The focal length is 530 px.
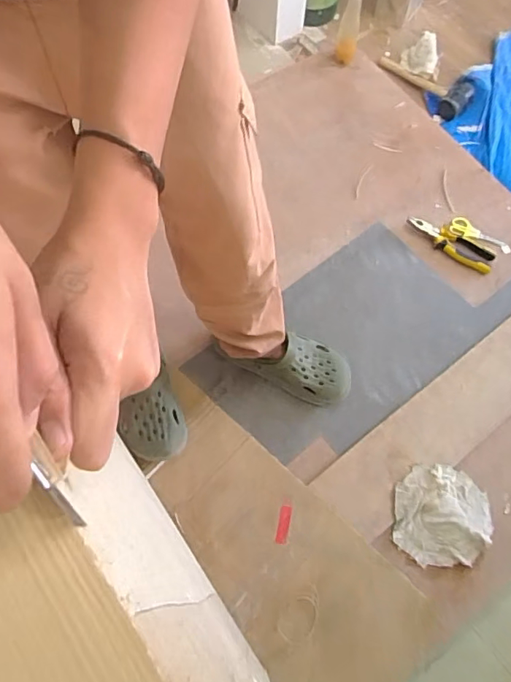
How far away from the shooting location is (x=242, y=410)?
1.014 meters

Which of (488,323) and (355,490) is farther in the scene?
(488,323)

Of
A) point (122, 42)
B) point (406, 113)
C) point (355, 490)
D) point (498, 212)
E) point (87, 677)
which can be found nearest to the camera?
point (87, 677)

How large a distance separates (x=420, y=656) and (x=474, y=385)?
19.34 inches

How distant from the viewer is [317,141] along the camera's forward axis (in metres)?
1.316

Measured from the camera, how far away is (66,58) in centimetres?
45.7

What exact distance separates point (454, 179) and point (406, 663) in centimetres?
103.9

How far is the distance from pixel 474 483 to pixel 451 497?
6.2cm

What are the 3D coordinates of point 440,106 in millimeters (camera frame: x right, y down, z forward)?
(517, -653, 1481)

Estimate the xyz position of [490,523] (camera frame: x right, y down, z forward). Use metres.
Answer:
(0.419, 0.324, 0.938)

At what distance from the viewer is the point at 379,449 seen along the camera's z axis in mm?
983

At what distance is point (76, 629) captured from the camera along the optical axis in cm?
17.1

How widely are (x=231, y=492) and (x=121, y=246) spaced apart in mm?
760

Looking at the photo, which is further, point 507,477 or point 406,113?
point 406,113

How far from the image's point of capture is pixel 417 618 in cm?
88.3

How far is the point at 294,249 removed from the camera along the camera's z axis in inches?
46.85

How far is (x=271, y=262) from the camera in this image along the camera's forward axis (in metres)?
0.804

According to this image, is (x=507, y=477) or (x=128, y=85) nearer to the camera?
(x=128, y=85)

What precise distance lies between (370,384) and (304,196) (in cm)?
48.1

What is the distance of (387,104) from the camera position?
1.391 metres

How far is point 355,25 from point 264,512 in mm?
1189

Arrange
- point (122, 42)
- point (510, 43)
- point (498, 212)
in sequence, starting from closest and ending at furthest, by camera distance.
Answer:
1. point (122, 42)
2. point (498, 212)
3. point (510, 43)

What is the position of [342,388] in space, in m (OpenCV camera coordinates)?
(0.167, 0.092, 1.015)
